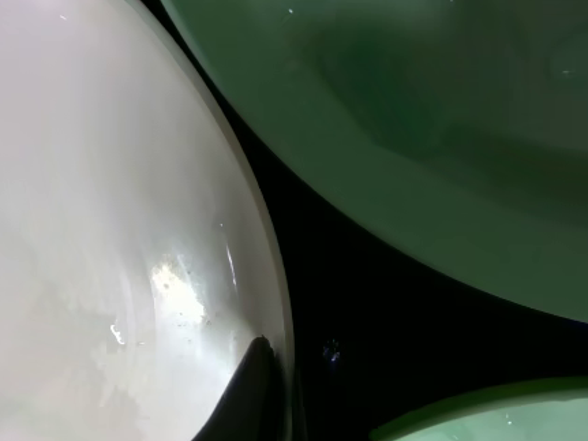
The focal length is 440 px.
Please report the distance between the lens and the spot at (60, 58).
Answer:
roughly 0.085 metres
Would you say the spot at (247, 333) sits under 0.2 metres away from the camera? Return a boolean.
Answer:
true
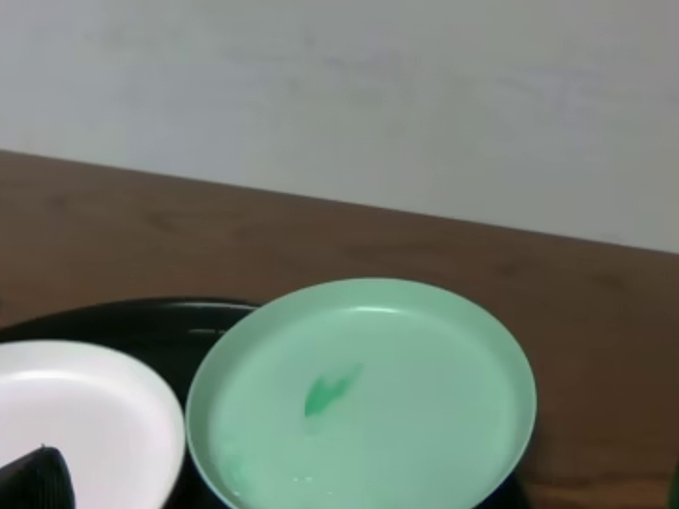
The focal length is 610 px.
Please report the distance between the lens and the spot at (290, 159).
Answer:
roughly 0.635 metres
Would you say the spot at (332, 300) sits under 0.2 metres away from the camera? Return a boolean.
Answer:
false
